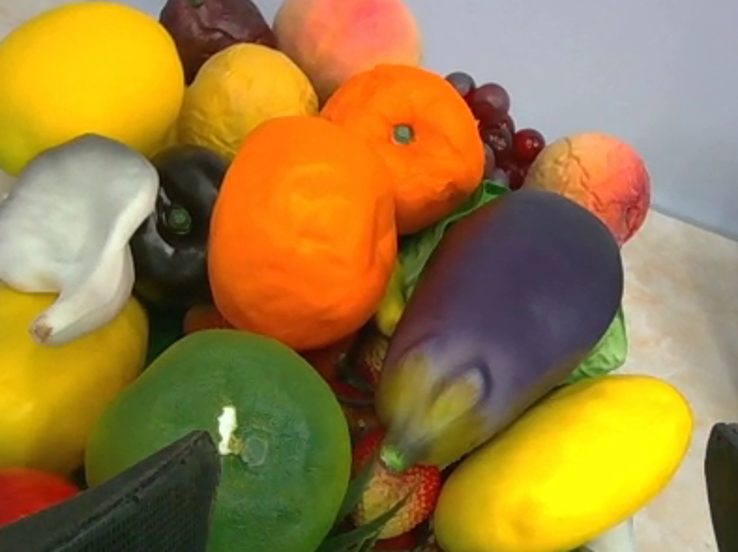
Is the yellow fruit at pixel (81,75) on the right-hand or left-hand side of the eggplant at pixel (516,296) in this picture?
Left.
So the gripper opens to 0.026 m. Is the eggplant narrow enough for it?
No.
Which way must the yellow fruit at pixel (81,75) move to reach the peach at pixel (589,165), left or right?
Right.
The peach remains still. In the picture, must the yellow fruit at pixel (81,75) travel down or up to get to it?
Down.
